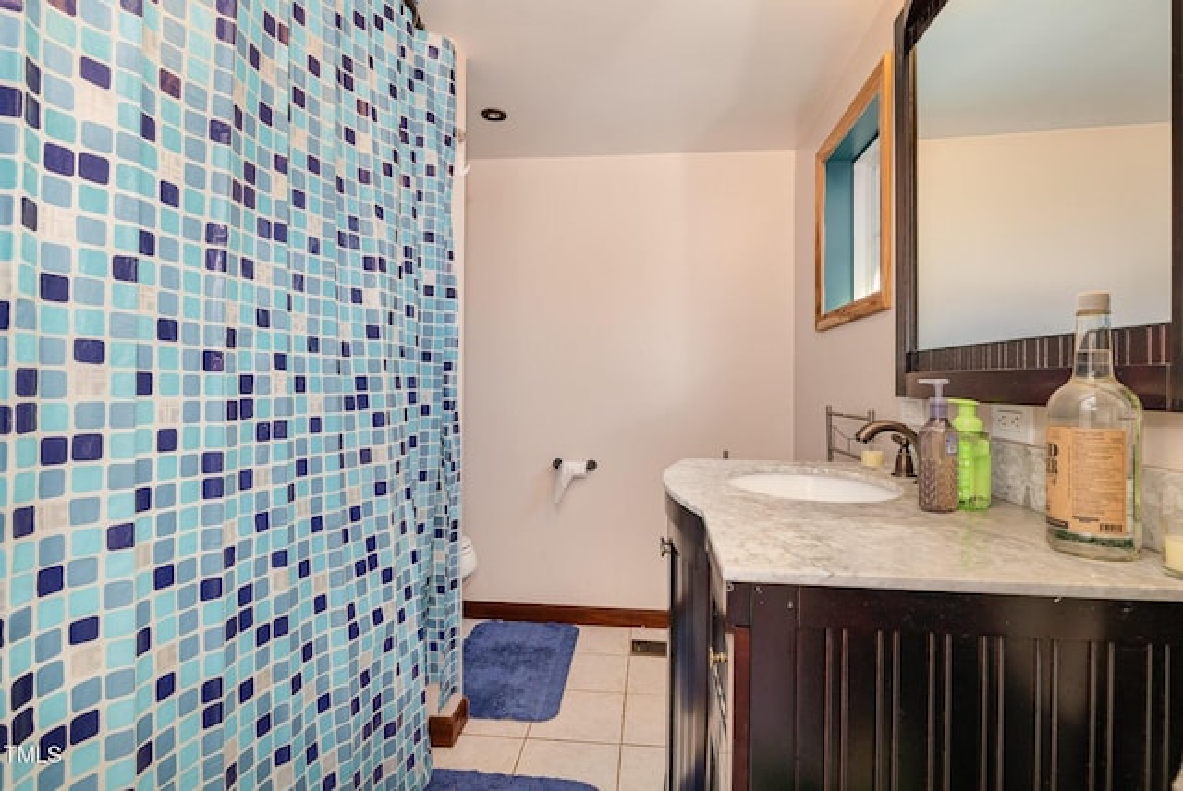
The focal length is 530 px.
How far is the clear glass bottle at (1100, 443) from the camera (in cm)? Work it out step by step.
Endpoints: (1093, 291), (1093, 559)
Real size ≈ 35.4 cm
Apparent size = 559 − 291 = 268 px
Distance from the camera = focal length × real size / apparent size = 530 × 35.4 / 268 = 70.0 cm
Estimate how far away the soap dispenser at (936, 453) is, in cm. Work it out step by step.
Endpoints: (939, 377), (938, 513)
Real size ≈ 24.5 cm
Apparent size = √((939 − 938)² + (513 − 377)²) = 136 px
Distance from the camera = focal length × real size / apparent size = 530 × 24.5 / 136 = 95.5 cm
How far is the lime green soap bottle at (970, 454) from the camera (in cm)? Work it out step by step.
Endpoints: (966, 399), (977, 510)
Real size ≈ 20.6 cm
Apparent size = √((977 − 966)² + (510 − 399)²) = 112 px
Distance from the camera = focal length × real size / apparent size = 530 × 20.6 / 112 = 97.5 cm
